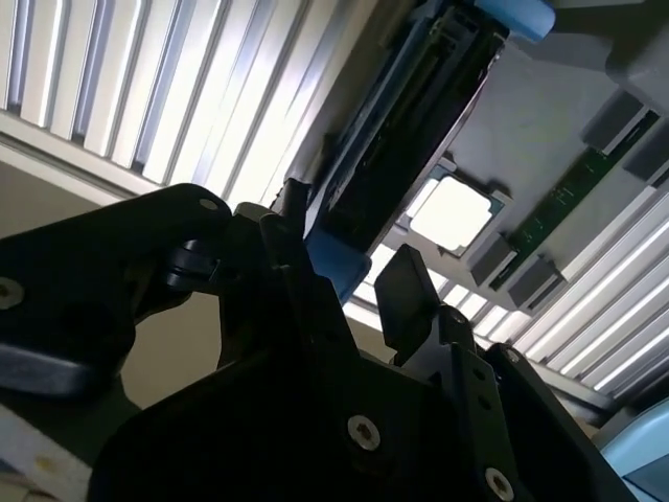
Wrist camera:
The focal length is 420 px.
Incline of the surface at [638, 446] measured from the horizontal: 4°
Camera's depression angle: 57°
